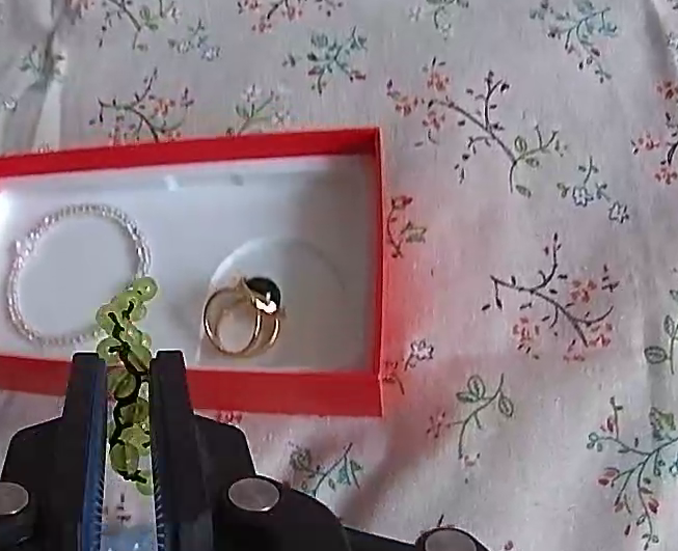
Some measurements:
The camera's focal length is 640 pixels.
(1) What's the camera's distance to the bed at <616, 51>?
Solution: 28.4cm.
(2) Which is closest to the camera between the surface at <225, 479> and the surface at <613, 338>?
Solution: The surface at <225, 479>.
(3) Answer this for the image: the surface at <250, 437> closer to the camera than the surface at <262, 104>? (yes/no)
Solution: Yes.
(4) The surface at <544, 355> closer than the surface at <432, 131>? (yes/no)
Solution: Yes.
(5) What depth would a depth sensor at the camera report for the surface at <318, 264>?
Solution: 23.5cm.
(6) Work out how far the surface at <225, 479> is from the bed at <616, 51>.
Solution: 28.6cm.
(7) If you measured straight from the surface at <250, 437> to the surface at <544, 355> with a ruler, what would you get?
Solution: 11.9cm.
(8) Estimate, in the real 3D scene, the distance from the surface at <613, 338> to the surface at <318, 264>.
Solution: 12.2cm.
